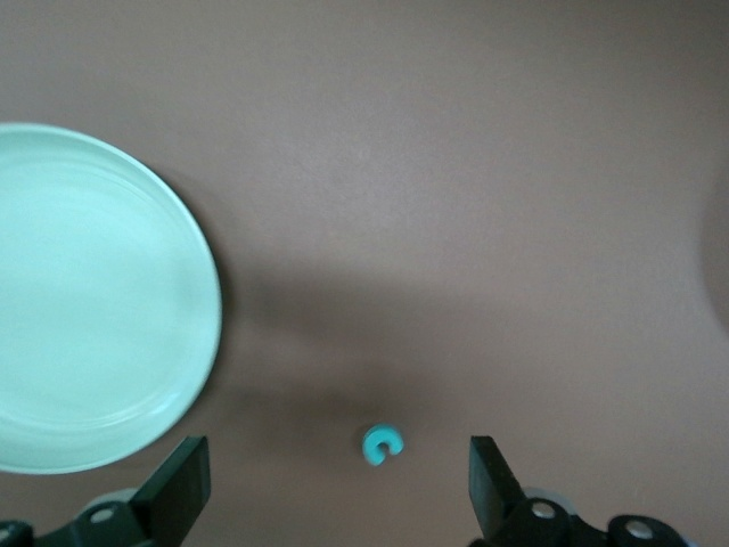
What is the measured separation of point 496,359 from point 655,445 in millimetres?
135

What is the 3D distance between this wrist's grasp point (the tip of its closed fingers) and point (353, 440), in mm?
139

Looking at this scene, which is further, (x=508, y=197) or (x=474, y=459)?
(x=508, y=197)

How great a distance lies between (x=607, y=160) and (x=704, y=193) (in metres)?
0.072

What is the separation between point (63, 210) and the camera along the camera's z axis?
0.261m

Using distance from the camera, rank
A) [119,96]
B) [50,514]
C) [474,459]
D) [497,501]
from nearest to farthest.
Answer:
[497,501]
[474,459]
[119,96]
[50,514]

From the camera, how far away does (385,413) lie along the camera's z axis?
0.295m

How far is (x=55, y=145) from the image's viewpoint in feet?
0.808

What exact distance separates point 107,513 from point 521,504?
99 millimetres

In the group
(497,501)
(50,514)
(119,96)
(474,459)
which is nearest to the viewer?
(497,501)

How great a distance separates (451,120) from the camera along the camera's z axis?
278 mm

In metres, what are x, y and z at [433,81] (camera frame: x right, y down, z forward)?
(0.041, -0.123, 0.275)

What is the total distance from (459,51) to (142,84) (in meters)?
0.194

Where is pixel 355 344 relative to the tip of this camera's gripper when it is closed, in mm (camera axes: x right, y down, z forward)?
(2, -19, 124)

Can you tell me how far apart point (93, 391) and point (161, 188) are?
0.441 ft

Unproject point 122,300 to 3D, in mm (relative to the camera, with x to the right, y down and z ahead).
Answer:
(-151, 13, 269)

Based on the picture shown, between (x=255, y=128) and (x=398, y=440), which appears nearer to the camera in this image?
(x=255, y=128)

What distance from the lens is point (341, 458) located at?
295 millimetres

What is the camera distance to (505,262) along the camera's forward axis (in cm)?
29.0

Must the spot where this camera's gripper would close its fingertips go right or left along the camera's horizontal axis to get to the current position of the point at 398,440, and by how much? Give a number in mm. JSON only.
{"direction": "right", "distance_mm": 30}

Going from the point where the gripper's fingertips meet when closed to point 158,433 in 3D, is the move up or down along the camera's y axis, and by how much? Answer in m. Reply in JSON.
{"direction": "down", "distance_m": 0.031}

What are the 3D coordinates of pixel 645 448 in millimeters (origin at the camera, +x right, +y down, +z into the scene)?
(197, 121, 310)

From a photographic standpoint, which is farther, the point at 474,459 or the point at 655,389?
the point at 655,389

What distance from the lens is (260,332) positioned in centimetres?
28.3

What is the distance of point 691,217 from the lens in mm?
295

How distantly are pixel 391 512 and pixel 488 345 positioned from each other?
13.2 cm

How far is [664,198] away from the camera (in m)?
0.293
